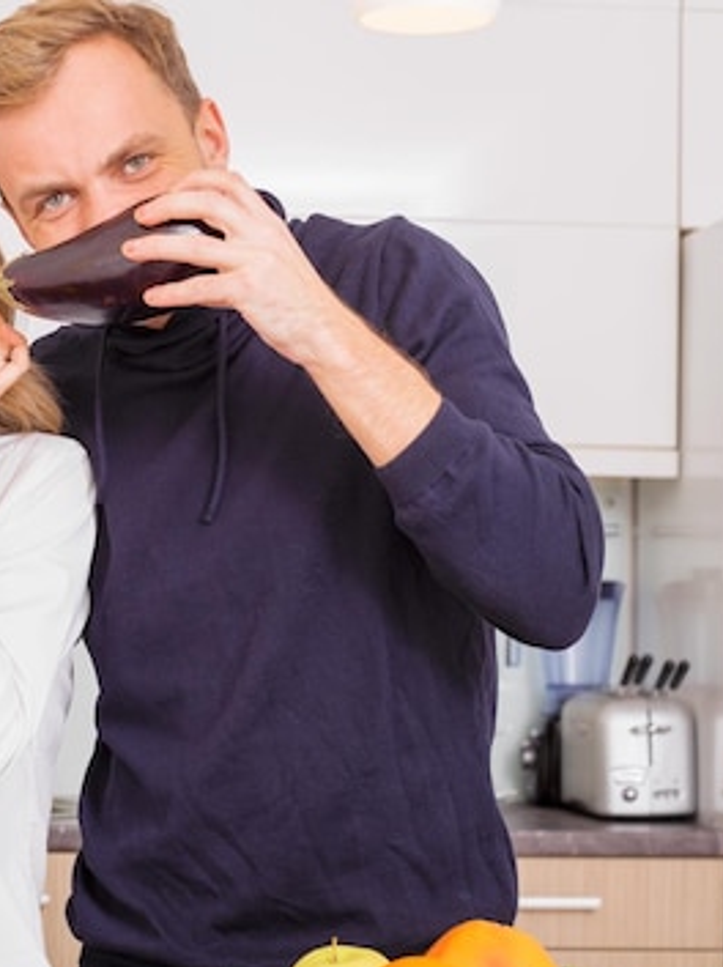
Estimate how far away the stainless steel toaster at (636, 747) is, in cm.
355.5
